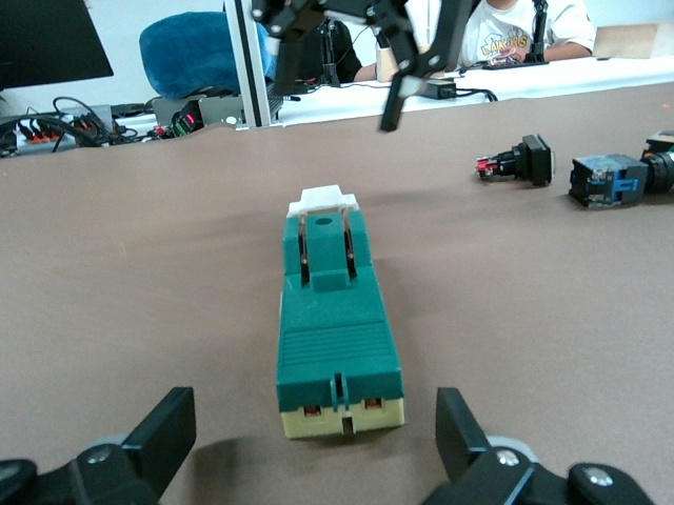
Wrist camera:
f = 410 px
<question>What's the range from the camera to point <466, 257>? Roughly is fine.</question>
<answer>25 centimetres, roughly.</answer>
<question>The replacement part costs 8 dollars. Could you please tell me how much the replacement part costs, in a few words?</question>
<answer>8 dollars</answer>
<question>Is it point <608, 421> or point <475, 277> that's closer to the camera?</question>
<answer>It's point <608, 421>.</answer>
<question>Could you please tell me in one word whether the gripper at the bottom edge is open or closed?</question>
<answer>Open</answer>
<question>How far does the camera sit from the point near <324, 199>? Roughly is fine.</question>
<answer>Estimated at 23 centimetres.</answer>
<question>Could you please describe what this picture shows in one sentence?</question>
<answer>A green, white and cream plastic device lies on a brown surface between two black gripper fingers, with small black components to the right and a person, a monitor and other equipment in the background.</answer>
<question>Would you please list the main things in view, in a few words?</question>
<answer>Green device, black components, gripper fingers, robot arm, monitor, blue cushion, cables, person</answer>
